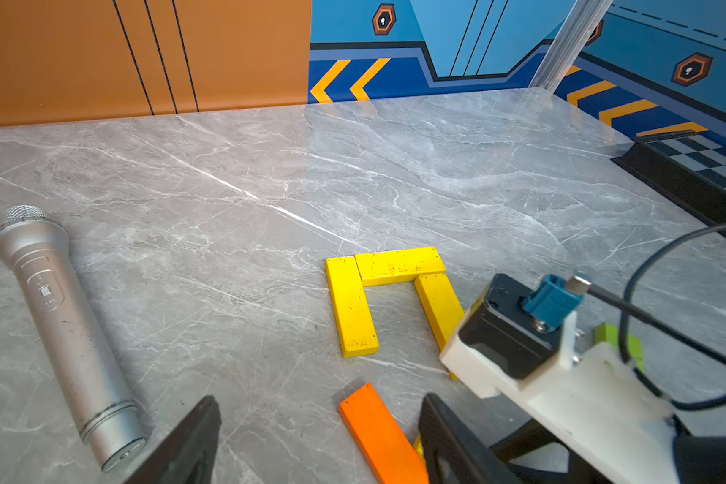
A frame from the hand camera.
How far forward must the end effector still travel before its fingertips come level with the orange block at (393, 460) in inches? 1.8 inches
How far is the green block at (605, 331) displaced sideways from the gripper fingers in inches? Right 10.5 inches
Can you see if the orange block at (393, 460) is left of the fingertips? No
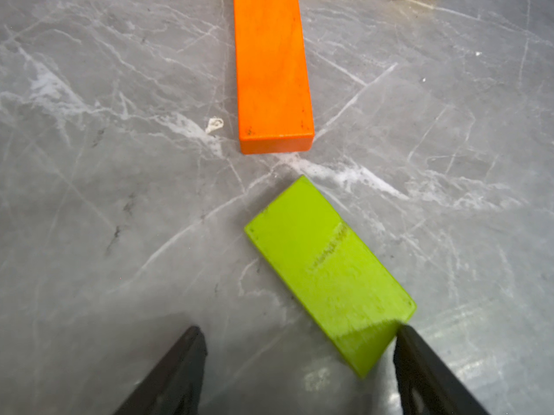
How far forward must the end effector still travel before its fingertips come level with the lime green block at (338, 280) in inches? 0.4 inches
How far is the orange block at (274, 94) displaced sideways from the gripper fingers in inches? Left 0.4 inches
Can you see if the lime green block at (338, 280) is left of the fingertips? No
